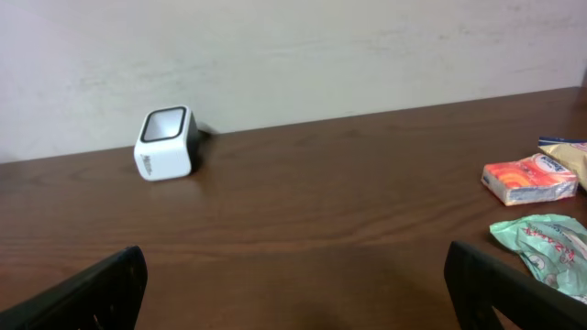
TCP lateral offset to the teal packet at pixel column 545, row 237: right by 0.22 metres
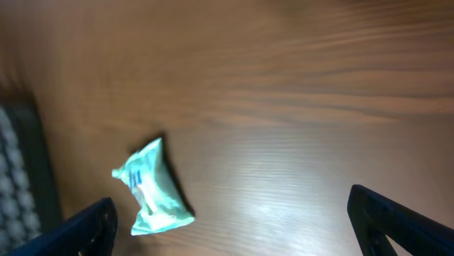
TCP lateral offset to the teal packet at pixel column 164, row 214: left by 0.08 metres
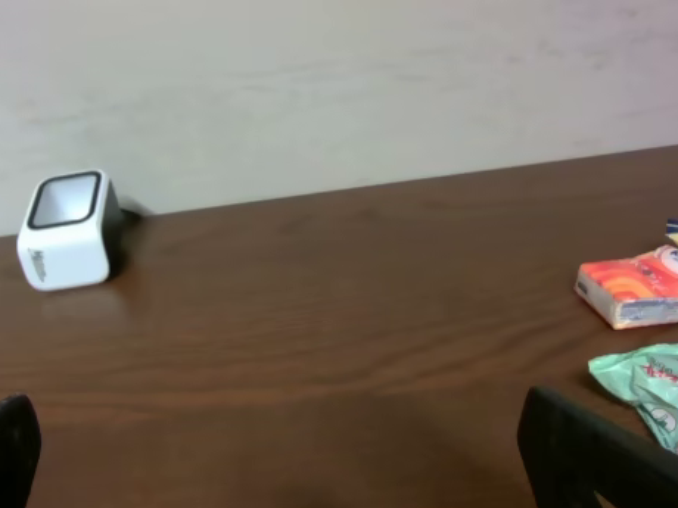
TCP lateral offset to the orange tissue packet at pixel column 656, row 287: right by 0.27 metres
